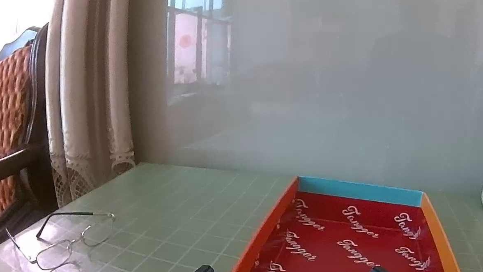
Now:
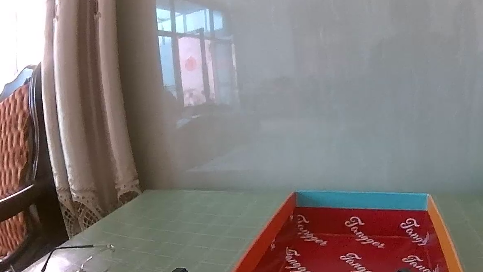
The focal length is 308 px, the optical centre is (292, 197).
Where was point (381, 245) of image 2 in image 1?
[375, 235]
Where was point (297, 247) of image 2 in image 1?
[295, 230]
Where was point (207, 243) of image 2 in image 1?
[208, 219]
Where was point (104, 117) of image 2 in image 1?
[106, 86]
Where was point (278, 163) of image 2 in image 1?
[276, 147]
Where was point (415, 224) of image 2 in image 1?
[408, 219]
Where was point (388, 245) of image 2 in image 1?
[382, 235]
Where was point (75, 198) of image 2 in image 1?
[70, 165]
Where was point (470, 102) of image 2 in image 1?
[467, 110]
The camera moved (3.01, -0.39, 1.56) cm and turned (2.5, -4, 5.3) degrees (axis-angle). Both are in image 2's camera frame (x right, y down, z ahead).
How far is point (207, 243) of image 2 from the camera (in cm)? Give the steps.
Same point in image 1: (208, 219)
Lens distortion: small
Corrected for the turn = (208, 219) rotated by (-2.5, 4, -5.3) degrees = (233, 239)
Shift in x = 233 - 207 = 26 px
Pixels from centre = 233 - 292 = -59 px
Depth = (focal length · move right - pixels from centre · move ahead) / shift = (308 · 3.01 - (-59) · 1.56) / 26 = (927.08 - (-92.04)) / 26 = 1019.12 / 26 = 39.2 cm
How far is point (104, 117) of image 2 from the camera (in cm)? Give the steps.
Same point in image 1: (106, 86)
Lens distortion: too large to triangulate
Estimated depth ≈ 58.3 cm
